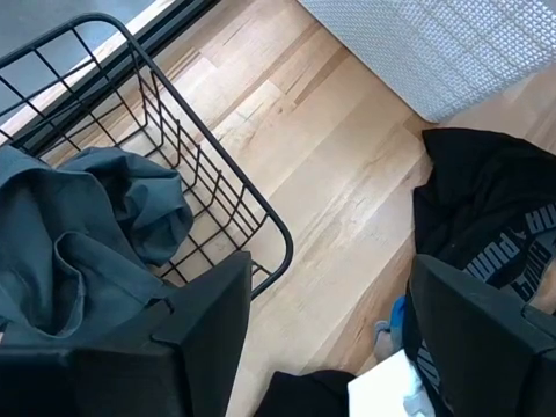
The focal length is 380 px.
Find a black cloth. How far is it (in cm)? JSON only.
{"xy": [311, 395], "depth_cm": 33.1}
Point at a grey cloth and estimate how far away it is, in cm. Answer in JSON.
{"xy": [89, 219], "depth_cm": 25.5}
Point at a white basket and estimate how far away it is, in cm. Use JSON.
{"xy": [450, 50], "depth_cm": 31.3}
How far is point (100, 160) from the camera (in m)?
0.27
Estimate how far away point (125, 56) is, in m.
0.36
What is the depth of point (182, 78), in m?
0.38
